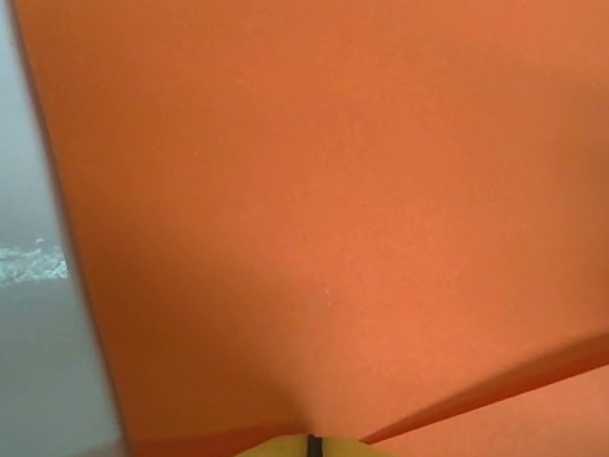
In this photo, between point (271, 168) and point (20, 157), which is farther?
point (271, 168)

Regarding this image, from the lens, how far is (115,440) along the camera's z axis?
8.9cm

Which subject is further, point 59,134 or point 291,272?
point 291,272

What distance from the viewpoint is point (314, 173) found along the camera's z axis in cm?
11.1

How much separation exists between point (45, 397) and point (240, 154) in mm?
47

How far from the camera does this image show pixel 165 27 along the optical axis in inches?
3.71

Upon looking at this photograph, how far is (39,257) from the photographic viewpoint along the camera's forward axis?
8.2 cm

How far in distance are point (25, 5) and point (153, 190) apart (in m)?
0.030

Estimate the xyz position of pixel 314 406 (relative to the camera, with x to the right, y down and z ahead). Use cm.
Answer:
(0.2, 3.2, 10.9)

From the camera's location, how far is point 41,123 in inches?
3.30

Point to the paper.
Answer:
[339, 148]

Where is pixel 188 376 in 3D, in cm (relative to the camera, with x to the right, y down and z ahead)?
(-1.8, 2.3, 9.6)

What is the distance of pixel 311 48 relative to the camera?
0.112 m

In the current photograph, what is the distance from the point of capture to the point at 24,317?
0.080 m

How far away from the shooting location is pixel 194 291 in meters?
0.097

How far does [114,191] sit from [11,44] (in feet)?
0.077

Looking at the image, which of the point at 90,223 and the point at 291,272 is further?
the point at 291,272
